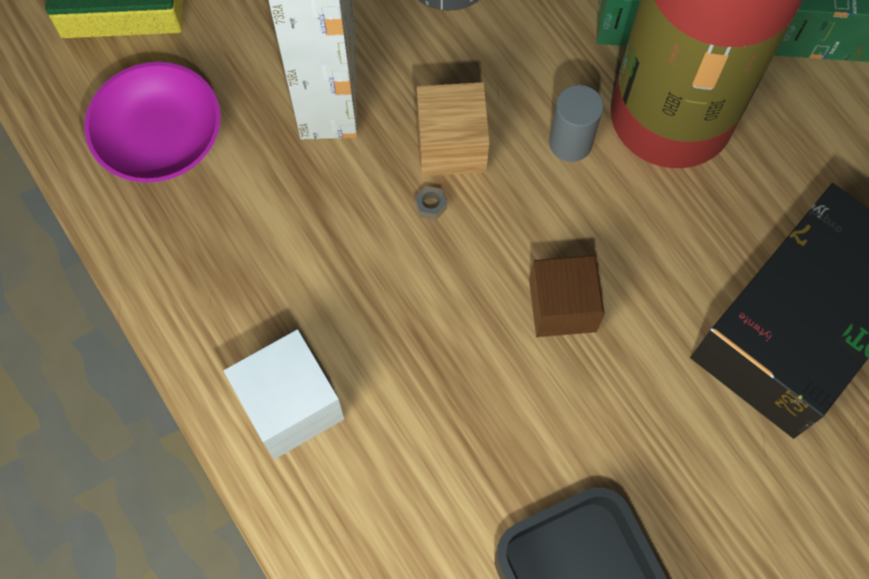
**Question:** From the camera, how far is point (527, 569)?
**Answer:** 69.9 centimeters

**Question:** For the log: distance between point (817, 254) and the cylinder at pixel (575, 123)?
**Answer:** 17.3 centimeters

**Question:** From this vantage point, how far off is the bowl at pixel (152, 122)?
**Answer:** 80.2 centimeters

